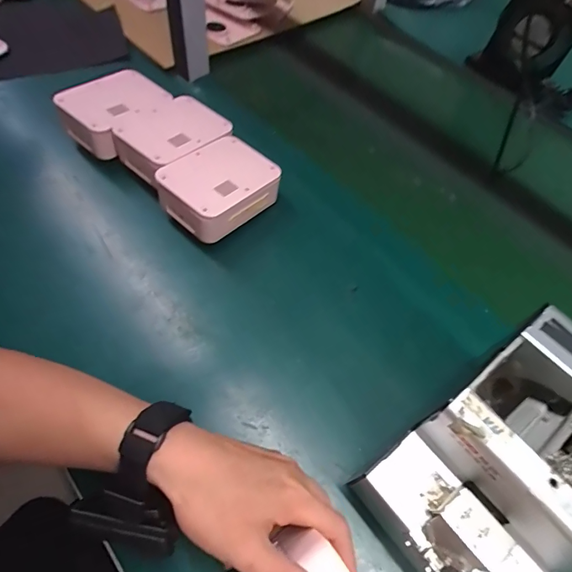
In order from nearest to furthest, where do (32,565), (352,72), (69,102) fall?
(32,565), (69,102), (352,72)

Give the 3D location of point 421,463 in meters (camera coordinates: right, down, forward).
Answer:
(0.102, 0.133, 0.308)

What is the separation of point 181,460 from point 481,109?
0.830 m

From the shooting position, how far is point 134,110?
1.743 ft

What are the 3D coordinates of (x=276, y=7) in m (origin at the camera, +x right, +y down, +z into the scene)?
(-0.017, -0.525, 0.771)

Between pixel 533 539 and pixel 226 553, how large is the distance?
8.18 inches

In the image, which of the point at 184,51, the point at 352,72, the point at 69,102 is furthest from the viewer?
the point at 352,72

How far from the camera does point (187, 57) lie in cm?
61.7

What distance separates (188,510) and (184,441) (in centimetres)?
4.4

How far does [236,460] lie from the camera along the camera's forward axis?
0.284 metres

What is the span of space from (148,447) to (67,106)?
0.480m

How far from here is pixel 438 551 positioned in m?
0.286

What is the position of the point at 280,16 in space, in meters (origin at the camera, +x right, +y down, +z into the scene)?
(-0.011, -0.493, 0.749)

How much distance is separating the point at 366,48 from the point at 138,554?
101.2 centimetres

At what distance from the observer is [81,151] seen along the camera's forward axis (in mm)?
574

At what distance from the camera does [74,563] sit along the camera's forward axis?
1.284 ft

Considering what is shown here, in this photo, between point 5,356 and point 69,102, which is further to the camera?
point 69,102

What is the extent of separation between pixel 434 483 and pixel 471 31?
1067 mm

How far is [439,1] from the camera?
2.792 feet

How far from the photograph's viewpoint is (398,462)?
309mm

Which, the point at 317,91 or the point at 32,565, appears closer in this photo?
the point at 32,565

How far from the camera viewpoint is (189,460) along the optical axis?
273mm

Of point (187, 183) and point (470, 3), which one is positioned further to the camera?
point (470, 3)
